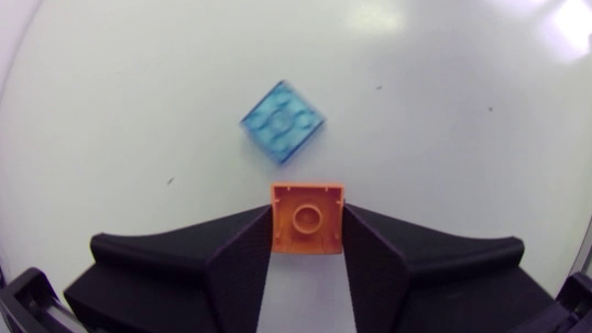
[INFO] range offset the point at 151,89 behind the point at 472,220: 0.023 meters
[INFO] the small orange brick at 307,217 depth estimate: 0.111 meters
[INFO] distance camera to the small light-blue brick at 282,121: 0.121 meters
